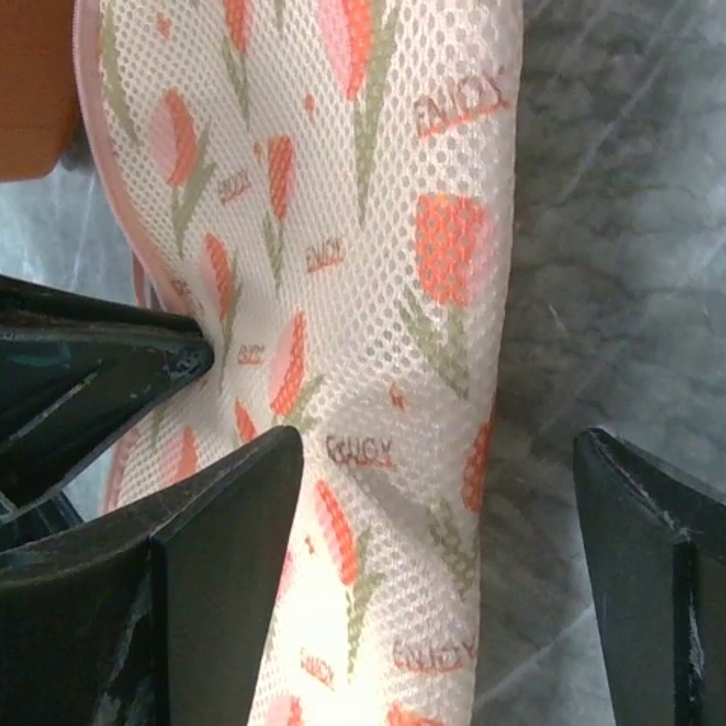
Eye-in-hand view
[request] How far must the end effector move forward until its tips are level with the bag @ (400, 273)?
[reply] 0.019 metres
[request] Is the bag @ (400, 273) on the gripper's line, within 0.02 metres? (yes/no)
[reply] no
